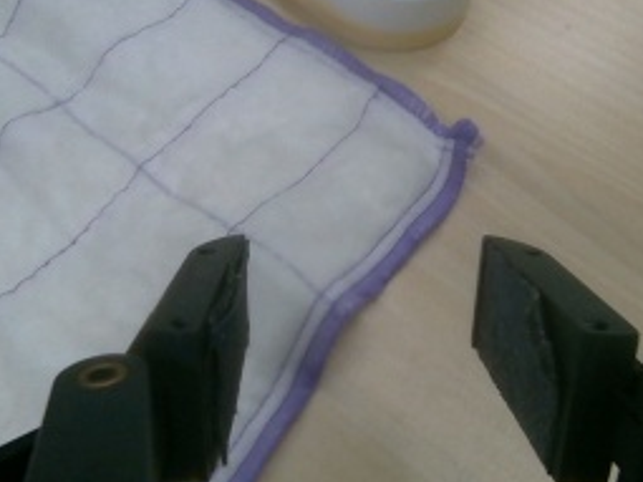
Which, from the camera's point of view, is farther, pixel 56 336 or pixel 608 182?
pixel 608 182

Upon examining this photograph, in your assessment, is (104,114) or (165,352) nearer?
(165,352)

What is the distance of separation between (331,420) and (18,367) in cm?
9.2

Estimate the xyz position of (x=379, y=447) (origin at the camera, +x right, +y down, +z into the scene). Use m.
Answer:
(0.016, 0.057, 0.151)

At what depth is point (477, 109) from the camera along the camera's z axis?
0.668 feet

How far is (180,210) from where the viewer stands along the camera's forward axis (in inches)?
7.14

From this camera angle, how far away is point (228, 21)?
220 millimetres

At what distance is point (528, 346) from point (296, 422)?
0.088 meters

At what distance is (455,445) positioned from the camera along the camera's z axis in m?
0.152

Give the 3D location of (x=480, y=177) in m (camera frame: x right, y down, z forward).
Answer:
(0.055, -0.022, 0.191)

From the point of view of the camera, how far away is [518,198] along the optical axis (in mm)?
187

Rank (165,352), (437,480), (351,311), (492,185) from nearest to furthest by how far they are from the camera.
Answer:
(165,352), (437,480), (351,311), (492,185)

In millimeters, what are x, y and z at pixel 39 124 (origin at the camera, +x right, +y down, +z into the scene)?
(-102, -42, 196)

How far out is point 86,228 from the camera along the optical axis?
0.582ft

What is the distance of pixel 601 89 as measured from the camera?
210mm

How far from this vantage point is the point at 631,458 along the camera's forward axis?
0.220 ft

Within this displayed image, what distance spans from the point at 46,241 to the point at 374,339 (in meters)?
0.109

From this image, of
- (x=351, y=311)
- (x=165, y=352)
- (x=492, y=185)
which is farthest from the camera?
(x=492, y=185)

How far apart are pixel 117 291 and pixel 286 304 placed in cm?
5.2

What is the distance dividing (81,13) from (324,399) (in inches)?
7.16

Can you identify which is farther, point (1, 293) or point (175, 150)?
point (175, 150)

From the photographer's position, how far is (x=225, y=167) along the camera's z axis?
19.0 centimetres
